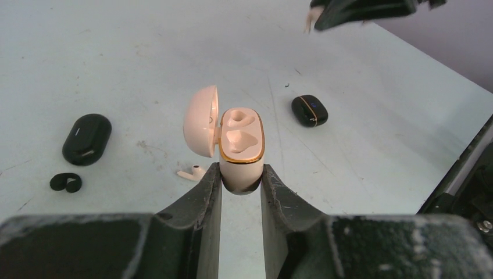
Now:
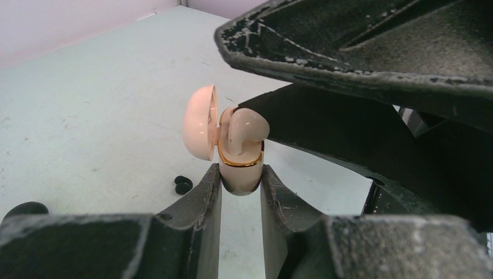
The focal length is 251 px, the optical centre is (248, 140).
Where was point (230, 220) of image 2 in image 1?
hidden
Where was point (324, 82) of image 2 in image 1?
moved
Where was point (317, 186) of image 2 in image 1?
[367, 186]
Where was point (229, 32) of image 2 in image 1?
moved
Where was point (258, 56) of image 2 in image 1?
moved
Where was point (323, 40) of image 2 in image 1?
out of view
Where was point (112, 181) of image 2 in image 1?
[171, 117]
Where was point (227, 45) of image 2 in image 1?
moved
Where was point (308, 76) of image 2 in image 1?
moved
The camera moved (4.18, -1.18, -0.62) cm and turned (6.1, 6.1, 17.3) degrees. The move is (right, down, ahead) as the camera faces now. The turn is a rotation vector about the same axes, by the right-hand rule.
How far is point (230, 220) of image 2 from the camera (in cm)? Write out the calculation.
In image 1: hidden, so can't triangulate
Depth by eye ≈ 29.3 cm
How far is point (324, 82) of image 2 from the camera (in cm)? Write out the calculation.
In image 1: it moved, so can't triangulate
Depth by eye ≈ 6.8 cm
